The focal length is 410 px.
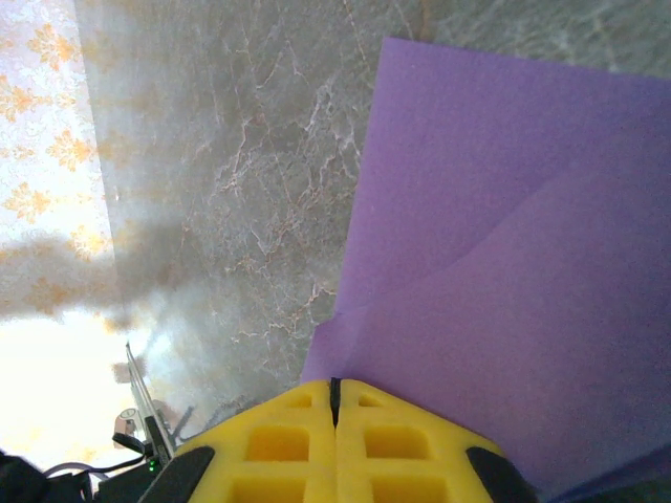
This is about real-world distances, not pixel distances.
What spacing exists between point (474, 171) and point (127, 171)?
1.198 feet

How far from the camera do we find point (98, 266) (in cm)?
64.3

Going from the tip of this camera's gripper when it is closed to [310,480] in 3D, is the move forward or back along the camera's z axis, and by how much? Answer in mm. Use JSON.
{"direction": "back", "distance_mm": 37}

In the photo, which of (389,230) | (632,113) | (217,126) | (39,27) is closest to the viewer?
(632,113)

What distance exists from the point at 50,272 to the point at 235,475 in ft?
2.273

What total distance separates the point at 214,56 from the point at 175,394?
27.8 centimetres

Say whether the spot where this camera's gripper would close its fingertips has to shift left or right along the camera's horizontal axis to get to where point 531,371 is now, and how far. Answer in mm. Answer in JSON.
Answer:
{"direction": "right", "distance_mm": 27}

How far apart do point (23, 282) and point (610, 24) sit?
0.741 meters

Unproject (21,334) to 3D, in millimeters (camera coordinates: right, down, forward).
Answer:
(-474, 129, 604)

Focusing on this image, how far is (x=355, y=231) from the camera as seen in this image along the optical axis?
0.288ft

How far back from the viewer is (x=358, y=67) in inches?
3.15

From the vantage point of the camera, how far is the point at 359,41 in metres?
0.079

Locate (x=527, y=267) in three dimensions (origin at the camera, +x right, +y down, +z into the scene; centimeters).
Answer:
(2.6, 0.3, 5.6)

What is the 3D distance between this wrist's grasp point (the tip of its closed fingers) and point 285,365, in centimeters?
4.4

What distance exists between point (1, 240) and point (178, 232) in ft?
1.697

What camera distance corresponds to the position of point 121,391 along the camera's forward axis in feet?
2.280

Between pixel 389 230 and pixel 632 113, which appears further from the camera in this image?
pixel 389 230

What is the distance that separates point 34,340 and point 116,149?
1.330 ft

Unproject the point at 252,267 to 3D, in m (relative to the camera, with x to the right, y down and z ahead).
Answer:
(-0.031, 0.007, 0.144)

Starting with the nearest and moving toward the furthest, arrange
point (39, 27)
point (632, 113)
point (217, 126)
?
1. point (632, 113)
2. point (217, 126)
3. point (39, 27)

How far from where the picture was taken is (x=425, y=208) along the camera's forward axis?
0.230 ft

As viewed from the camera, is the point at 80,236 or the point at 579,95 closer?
the point at 579,95

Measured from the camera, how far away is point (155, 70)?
0.711ft

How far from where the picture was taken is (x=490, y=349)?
0.206 ft

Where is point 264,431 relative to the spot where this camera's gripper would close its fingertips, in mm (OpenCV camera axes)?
(-13, -3, -22)

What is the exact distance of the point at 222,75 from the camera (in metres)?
0.139

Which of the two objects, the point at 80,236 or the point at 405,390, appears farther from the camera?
the point at 80,236
